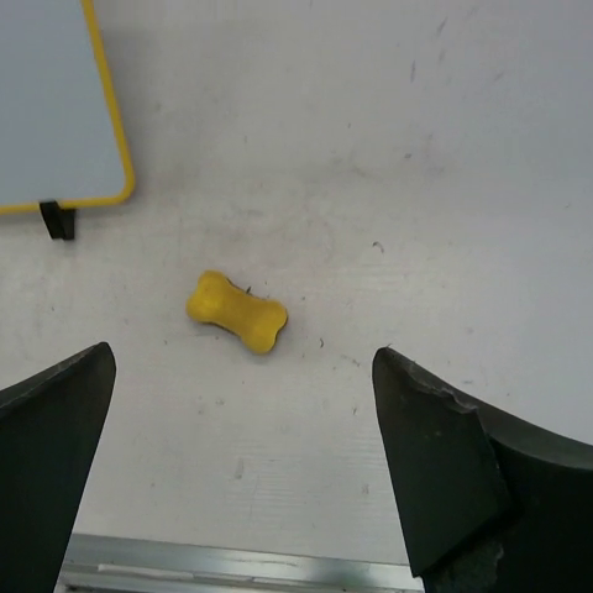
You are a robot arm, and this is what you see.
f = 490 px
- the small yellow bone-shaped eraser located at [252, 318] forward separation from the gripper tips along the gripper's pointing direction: 13.3 cm
